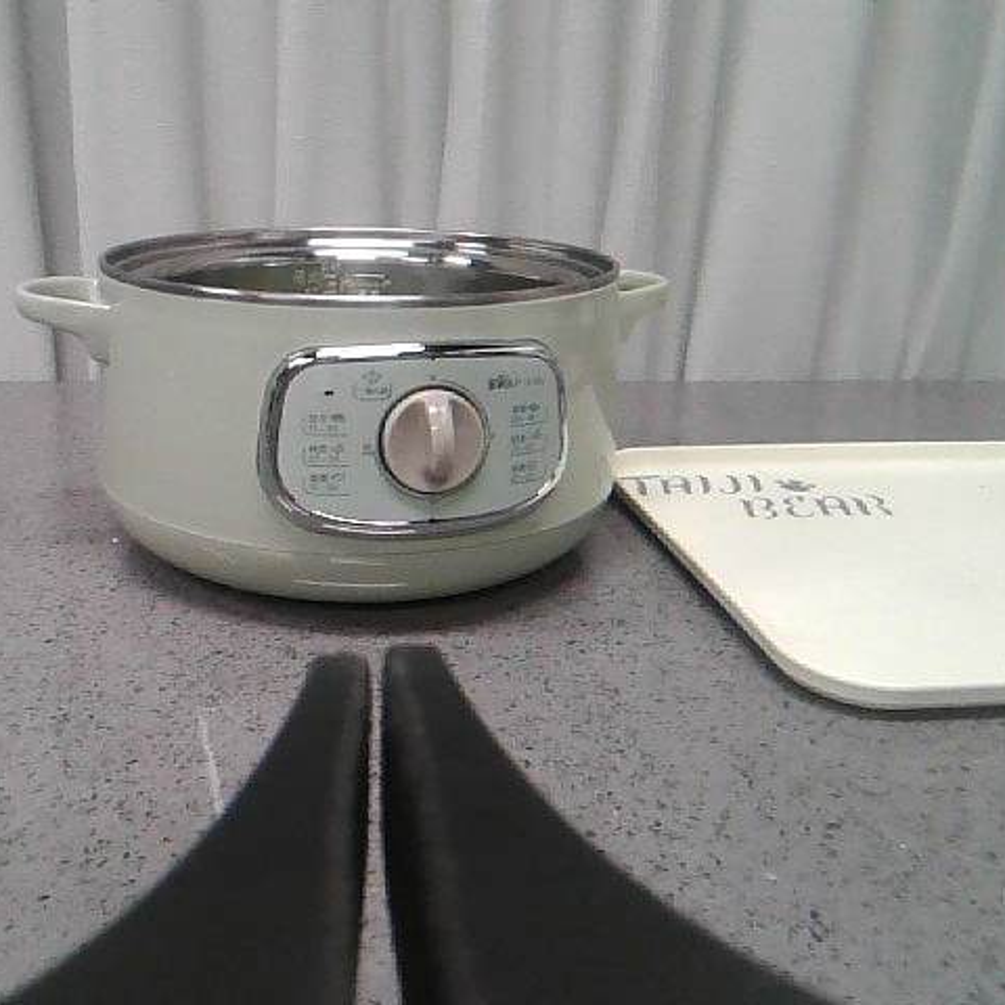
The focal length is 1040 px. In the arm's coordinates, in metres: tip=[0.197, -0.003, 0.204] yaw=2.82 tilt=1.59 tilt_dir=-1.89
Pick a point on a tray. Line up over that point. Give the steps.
Tray: pixel (890, 570)
Where the gripper would land: below the image
Error right in the image ≈ 0.245 m
Error up in the image ≈ 0.319 m
Image right, in the arm's axes = (cos(yaw), sin(yaw)) = (cos(2.82), sin(2.82)) = (-0.949, 0.316)
Image up, in the arm's axes = (-sin(yaw), cos(yaw)) = (-0.316, -0.949)
Move = error right × image right + error up × image up = 0.245 × (-0.949, 0.316) + 0.319 × (-0.316, -0.949) = (-0.333, -0.225) m
Target = tip + move = (0.197, -0.003) + (-0.333, -0.225) = (-0.136, -0.228) m
Length of the move = √((-0.333)² + (-0.225)²) = 0.402 m
Lined up before moving (within 0.02 m)? 0.402 ≥ 0.02, so no
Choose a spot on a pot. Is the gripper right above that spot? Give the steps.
Pot: pixel (352, 413)
Where the gripper would land: below the image
Error right in the image ≈ -0.001 m
Error up in the image ≈ 0.258 m
Image right, in the arm's axes = (cos(yaw), sin(yaw)) = (cos(2.82), sin(2.82)) = (-0.949, 0.316)
Image up, in the arm's axes = (-sin(yaw), cos(yaw)) = (-0.316, -0.949)
Move = error right × image right + error up × image up = -0.001 × (-0.949, 0.316) + 0.258 × (-0.316, -0.949) = (-0.081, -0.245) m
Target = tip + move = (0.197, -0.003) + (-0.081, -0.245) = (0.116, -0.248) m
Length of the move = √((-0.081)² + (-0.245)²) = 0.258 m
Lined up (within 0.02 m)? 0.258 ≥ 0.02, so no
